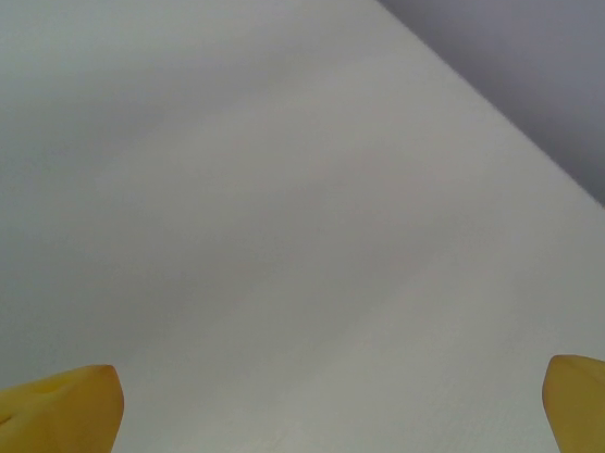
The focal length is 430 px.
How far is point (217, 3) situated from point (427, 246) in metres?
0.343

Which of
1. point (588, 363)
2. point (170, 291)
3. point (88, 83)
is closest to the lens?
point (588, 363)

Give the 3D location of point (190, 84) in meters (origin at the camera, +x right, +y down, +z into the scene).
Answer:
(-0.101, -0.129, 0.388)

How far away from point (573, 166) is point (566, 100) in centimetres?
9.2

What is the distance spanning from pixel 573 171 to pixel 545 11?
21.3cm

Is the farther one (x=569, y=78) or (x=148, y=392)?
(x=569, y=78)

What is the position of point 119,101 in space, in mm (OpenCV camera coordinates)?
(-148, -101, 349)

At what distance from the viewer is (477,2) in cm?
56.3

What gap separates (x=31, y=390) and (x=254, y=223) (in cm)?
25.4

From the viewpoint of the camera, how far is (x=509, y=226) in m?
0.440

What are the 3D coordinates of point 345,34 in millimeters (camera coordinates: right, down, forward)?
(54, -239, 526)

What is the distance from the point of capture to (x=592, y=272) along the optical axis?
44.8 centimetres

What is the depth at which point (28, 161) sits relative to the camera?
29.5 cm

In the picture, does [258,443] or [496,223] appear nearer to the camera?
[258,443]

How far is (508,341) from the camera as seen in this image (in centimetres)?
35.8

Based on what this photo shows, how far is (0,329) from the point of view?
23.8 cm

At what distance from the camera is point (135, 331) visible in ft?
0.857

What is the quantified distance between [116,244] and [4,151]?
0.332ft

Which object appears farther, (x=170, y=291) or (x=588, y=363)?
(x=170, y=291)

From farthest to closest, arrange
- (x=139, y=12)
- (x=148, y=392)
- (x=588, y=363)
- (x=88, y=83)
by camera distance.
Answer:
(x=139, y=12)
(x=88, y=83)
(x=148, y=392)
(x=588, y=363)

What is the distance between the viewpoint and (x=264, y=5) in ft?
1.630

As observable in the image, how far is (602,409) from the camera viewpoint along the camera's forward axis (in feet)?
0.239

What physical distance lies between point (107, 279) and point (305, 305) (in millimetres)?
133
